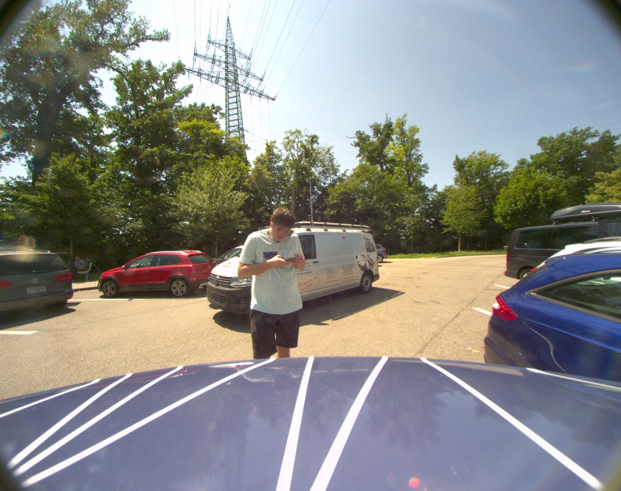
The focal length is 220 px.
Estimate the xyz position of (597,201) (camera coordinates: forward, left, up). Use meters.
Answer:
(15.10, -19.83, 3.23)

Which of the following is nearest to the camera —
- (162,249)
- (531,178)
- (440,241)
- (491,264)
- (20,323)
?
(20,323)

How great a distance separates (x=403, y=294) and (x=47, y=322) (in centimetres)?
956

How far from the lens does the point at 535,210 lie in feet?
77.6

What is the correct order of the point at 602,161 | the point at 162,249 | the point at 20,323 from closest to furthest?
1. the point at 20,323
2. the point at 162,249
3. the point at 602,161

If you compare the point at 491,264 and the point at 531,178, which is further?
the point at 531,178

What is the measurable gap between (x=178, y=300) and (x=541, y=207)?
33308mm

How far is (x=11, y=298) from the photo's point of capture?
4847 mm

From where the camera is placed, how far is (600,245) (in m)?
4.43

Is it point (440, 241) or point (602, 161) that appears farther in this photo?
point (602, 161)

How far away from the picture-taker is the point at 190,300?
7143mm

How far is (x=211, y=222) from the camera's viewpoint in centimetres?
1585

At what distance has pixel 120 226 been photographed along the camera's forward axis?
740 inches

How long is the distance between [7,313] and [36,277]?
95 centimetres

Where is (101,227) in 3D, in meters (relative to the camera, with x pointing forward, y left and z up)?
(12.81, 12.32, 1.21)

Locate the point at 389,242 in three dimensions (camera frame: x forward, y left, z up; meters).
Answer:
(29.90, -10.73, 0.70)

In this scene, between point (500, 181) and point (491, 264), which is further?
point (500, 181)

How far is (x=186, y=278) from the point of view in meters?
6.85

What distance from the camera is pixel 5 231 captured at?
15.4m

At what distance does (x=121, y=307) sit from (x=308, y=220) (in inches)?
1128

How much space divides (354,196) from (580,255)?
27.6 m

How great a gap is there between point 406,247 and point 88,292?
113 ft

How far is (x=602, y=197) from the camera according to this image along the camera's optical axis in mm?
14795
